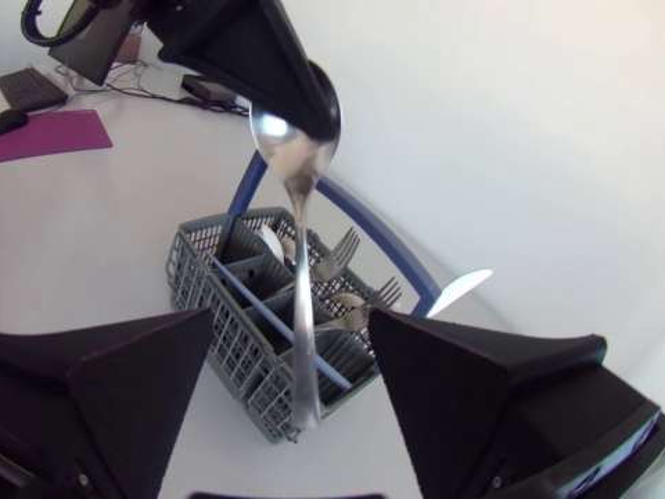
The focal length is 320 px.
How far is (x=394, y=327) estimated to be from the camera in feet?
0.314

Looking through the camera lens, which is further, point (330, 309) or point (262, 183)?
point (262, 183)

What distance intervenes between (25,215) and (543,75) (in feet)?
3.324

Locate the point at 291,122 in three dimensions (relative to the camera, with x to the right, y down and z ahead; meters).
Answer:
(-0.017, -0.054, 0.126)

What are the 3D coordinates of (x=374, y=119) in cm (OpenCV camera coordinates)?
(11.9, -34.3, 78.9)

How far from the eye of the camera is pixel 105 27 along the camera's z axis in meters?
0.570

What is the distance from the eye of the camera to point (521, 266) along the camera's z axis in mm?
651

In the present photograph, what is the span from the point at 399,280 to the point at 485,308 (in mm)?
265

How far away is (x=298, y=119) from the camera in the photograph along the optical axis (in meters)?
0.125

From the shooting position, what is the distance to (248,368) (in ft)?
0.815

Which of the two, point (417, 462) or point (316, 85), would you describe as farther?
point (316, 85)

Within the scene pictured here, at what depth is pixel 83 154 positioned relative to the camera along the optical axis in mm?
459

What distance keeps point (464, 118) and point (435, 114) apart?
0.247 feet

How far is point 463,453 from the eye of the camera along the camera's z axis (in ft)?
0.172

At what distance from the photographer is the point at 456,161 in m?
0.692

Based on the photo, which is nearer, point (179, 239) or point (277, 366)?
point (277, 366)

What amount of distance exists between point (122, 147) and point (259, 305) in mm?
543

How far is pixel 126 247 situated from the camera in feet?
1.200

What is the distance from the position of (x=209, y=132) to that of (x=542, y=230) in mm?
882

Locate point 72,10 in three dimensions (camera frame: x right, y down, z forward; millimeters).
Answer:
(-1002, -958, 638)

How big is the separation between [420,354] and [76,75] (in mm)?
1338

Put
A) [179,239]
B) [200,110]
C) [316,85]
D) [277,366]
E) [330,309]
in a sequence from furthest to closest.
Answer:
[200,110] → [330,309] → [179,239] → [277,366] → [316,85]

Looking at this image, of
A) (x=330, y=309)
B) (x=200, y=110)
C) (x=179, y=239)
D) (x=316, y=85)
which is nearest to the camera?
(x=316, y=85)
